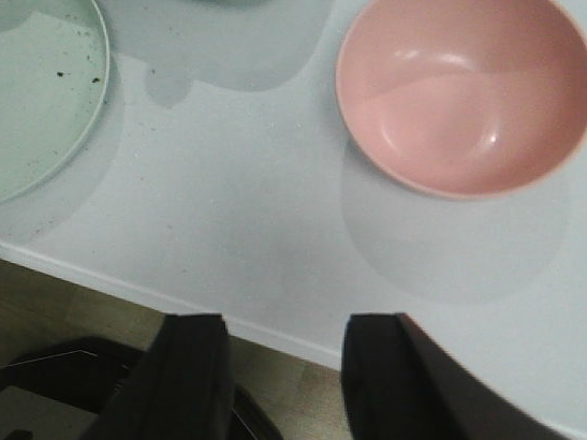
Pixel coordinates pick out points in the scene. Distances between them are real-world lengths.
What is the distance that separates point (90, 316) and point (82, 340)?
5.8cm

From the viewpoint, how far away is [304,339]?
0.312 meters

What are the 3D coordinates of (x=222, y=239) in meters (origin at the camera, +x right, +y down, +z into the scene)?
(-0.044, 0.012, 0.325)

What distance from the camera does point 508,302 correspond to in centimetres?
31.6

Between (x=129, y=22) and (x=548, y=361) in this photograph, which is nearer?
(x=548, y=361)

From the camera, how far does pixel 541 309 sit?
31.5cm

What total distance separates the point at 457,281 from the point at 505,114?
10.6 cm

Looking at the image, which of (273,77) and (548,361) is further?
(273,77)

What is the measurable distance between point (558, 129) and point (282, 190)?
15.9cm

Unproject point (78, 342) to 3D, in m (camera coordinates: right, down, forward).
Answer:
(-0.446, 0.255, 1.092)

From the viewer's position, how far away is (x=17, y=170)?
12.97 inches

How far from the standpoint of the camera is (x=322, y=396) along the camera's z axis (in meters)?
1.037

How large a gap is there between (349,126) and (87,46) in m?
0.191

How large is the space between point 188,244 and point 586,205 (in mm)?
243

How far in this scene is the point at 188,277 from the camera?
1.050 feet

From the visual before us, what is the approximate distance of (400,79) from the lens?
1.098 feet

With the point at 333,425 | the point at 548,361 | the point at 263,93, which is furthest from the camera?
the point at 333,425

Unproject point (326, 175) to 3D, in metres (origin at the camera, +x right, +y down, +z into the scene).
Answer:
(0.021, -0.028, 0.334)

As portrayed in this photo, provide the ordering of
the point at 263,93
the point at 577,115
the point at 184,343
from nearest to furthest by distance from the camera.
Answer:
the point at 184,343 → the point at 577,115 → the point at 263,93

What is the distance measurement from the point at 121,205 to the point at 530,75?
26.1 cm

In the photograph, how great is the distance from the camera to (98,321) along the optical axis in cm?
113.9

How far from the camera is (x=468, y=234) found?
32.5 centimetres

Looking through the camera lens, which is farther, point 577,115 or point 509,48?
point 509,48
